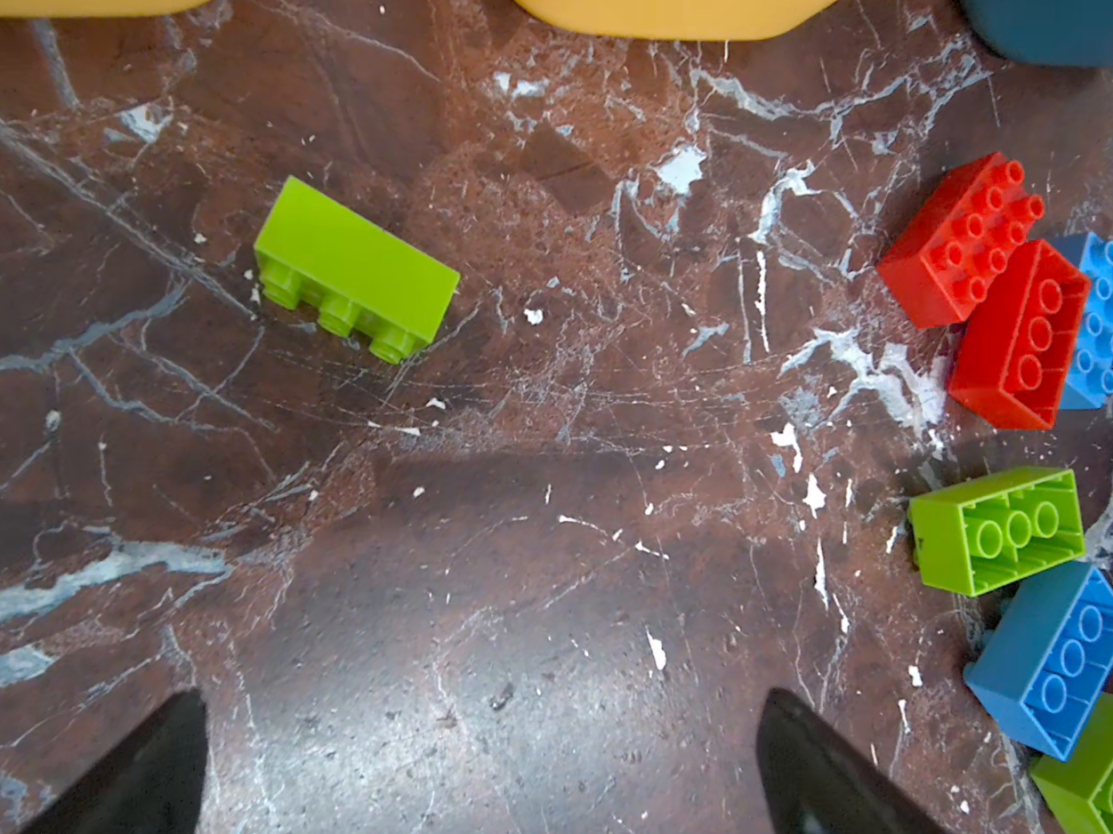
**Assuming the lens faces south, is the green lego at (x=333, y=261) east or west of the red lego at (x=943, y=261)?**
East

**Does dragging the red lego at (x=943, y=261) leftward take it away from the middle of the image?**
No

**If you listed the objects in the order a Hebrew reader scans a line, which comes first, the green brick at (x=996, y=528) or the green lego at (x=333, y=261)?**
The green brick

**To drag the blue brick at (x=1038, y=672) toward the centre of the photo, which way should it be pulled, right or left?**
Left

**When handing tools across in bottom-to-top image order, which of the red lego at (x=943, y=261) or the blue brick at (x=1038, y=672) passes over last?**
The red lego

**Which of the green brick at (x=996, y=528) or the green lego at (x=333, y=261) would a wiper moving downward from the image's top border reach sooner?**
The green lego

